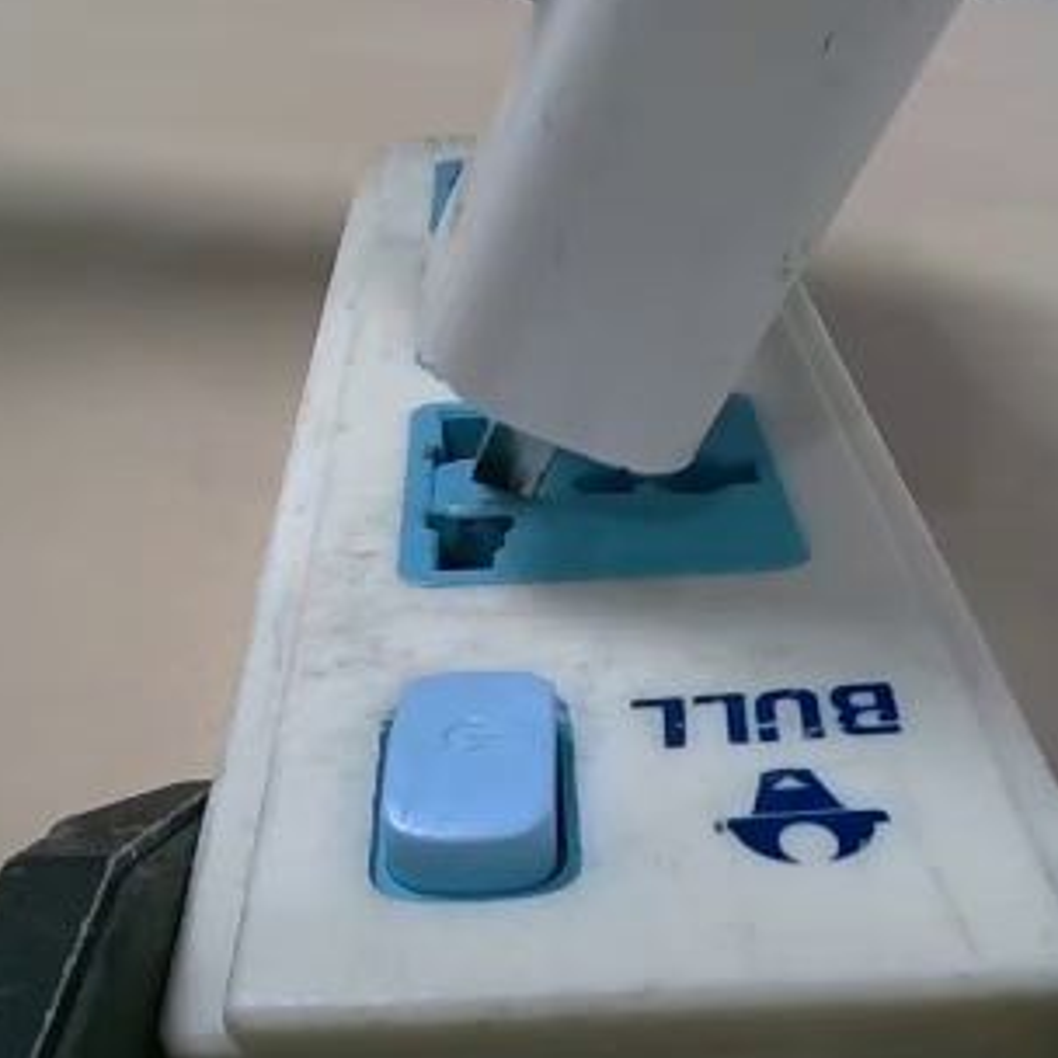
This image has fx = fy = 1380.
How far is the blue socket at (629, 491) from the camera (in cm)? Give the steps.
True size ≈ 3.2 cm
Edges: (404, 494), (783, 490)
Apparent size = sqrt((783 - 404)^2 + (494 - 490)^2) = 379 px
Depth = focal length * true size / apparent size = 1380 * 3.2 / 379 = 11.7 cm
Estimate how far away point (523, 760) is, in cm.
8.2
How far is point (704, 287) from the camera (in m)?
0.089
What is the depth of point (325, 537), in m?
0.111
